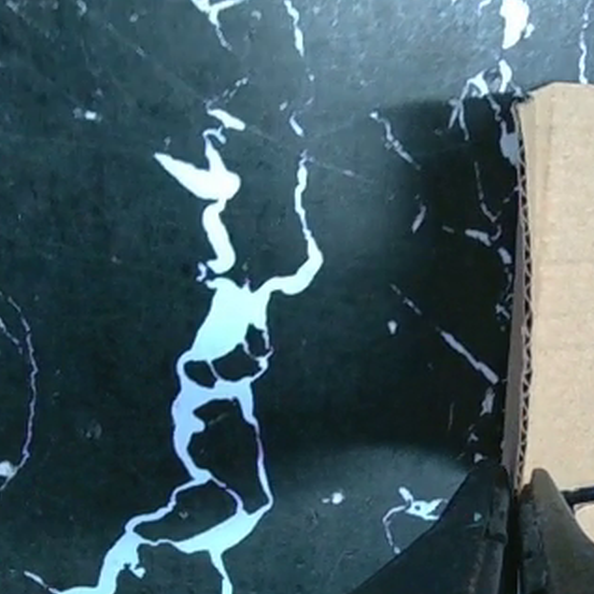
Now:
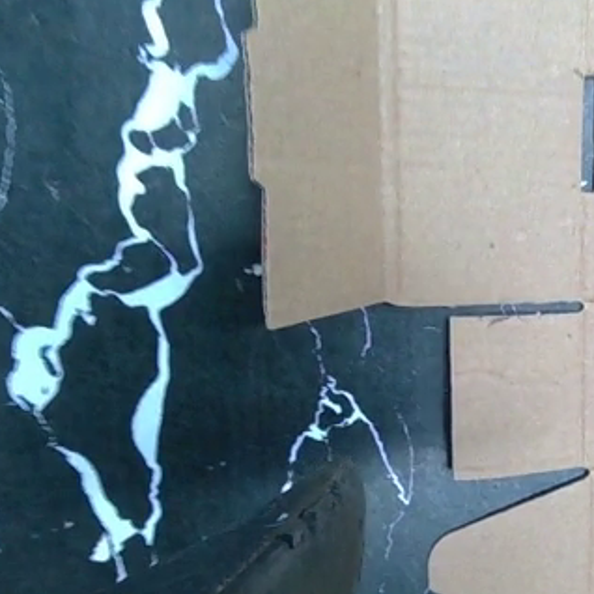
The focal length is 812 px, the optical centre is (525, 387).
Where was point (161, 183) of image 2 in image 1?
[225, 418]
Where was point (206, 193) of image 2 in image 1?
[279, 422]
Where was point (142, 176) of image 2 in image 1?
[202, 412]
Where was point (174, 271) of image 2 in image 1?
[240, 511]
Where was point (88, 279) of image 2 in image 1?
[137, 530]
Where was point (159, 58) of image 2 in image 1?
[223, 275]
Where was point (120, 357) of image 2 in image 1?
out of view
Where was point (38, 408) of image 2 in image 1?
out of view
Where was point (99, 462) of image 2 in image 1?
out of view
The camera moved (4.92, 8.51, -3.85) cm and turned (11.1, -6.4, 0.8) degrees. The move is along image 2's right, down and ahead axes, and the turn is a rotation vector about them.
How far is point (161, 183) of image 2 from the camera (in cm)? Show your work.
Same point in image 1: (225, 418)
Lens distortion: small
Without the rotation = (225, 418) rotated by (-11.1, 6.4, -0.8) degrees = (320, 579)
Disparity in y = 579 - 183 = 396 px
Pixels from centre = 579 - 387 = 192 px
Depth = (focal length * move down - pixels from centre * move ahead) / disparity = (812 * 8.51 - 192 * (-3.85)) / 396 = (6910.12 - (-739.2)) / 396 = 7649.32 / 396 = 19.3 cm
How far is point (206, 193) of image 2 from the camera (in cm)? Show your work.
Same point in image 1: (279, 422)
Lens distortion: small
Without the rotation = (279, 422) rotated by (-11.1, 6.4, -0.8) degrees = (372, 583)
Disparity in y = 583 - 193 = 390 px
Pixels from centre = 583 - 387 = 196 px
Depth = (focal length * move down - pixels from centre * move ahead) / disparity = (812 * 8.51 - 196 * (-3.85)) / 390 = (6910.12 - (-754.6)) / 390 = 7664.72 / 390 = 19.7 cm
